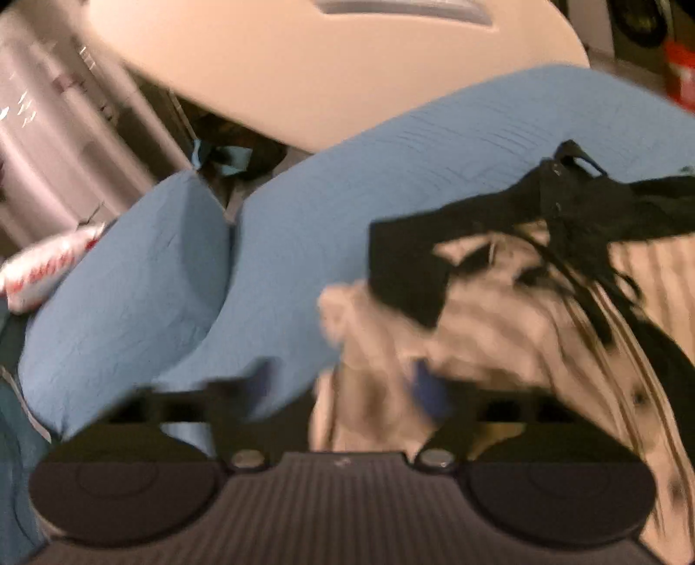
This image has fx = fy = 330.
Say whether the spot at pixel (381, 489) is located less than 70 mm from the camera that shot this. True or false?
true
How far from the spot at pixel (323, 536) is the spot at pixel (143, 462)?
42 mm
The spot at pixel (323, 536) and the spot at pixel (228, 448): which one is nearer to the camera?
the spot at pixel (323, 536)
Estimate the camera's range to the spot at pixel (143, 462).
54 mm
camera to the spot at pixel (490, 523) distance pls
41 mm
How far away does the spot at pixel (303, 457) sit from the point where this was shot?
63 mm
